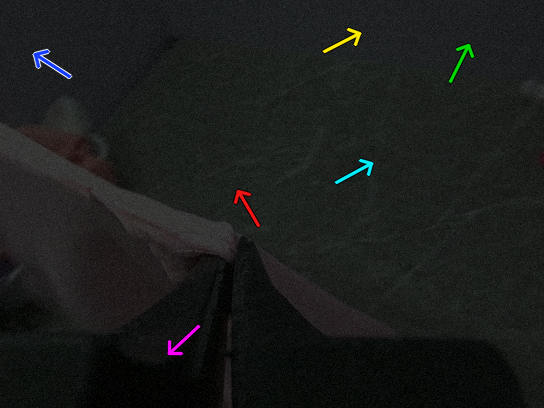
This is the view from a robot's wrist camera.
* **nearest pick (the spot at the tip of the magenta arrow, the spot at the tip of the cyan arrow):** The spot at the tip of the magenta arrow.
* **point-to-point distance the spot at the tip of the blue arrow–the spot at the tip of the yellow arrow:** 611 mm.
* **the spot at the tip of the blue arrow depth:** 872 mm.
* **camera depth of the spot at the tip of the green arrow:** 767 mm.
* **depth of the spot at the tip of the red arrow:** 793 mm.
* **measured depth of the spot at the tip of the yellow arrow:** 856 mm.
